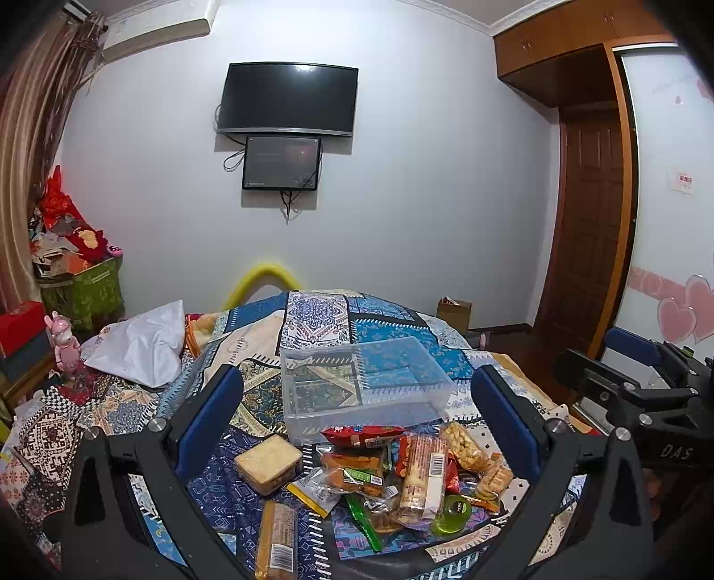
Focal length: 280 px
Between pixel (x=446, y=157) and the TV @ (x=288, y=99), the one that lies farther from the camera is pixel (x=446, y=157).
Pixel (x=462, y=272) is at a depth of 1.79 m.
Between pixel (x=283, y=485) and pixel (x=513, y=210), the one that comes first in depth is pixel (x=283, y=485).
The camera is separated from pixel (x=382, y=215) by 1.54 m.
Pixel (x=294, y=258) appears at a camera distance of 1.50 m.
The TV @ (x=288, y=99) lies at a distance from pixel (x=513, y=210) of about 1.67 m.
